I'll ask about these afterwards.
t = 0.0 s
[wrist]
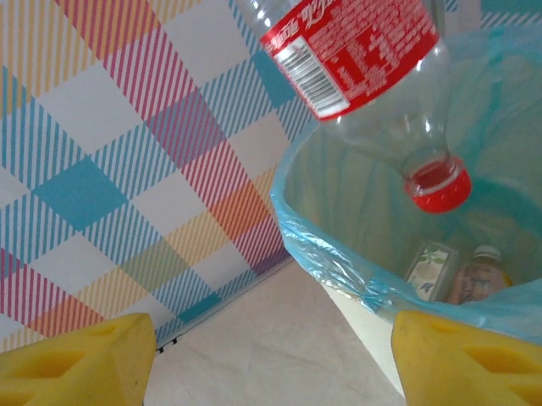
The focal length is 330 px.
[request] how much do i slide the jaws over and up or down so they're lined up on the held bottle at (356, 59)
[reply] Right: 32 mm; up: 66 mm
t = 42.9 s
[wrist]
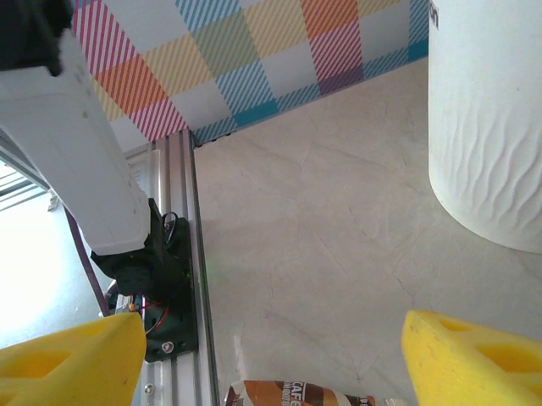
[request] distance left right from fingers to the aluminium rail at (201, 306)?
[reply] Left: 88 mm
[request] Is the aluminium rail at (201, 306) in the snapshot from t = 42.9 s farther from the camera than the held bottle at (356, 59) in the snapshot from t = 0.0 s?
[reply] Yep
